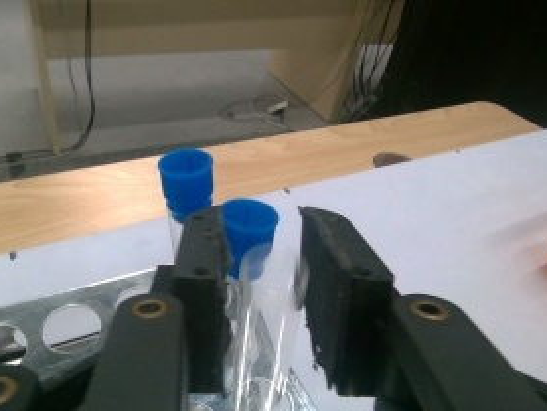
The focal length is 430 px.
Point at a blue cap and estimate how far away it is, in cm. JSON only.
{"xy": [186, 164], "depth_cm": 11.4}
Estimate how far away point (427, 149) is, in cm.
45.1
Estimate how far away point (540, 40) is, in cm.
104.6
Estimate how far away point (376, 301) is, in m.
0.078
